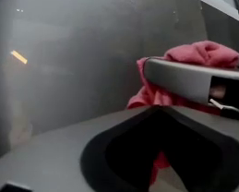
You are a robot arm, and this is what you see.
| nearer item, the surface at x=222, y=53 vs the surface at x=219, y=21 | The surface at x=222, y=53. |
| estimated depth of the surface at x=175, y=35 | 203 mm. |
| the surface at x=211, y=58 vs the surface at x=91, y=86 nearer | The surface at x=211, y=58. |
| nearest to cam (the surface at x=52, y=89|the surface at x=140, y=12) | The surface at x=52, y=89. |
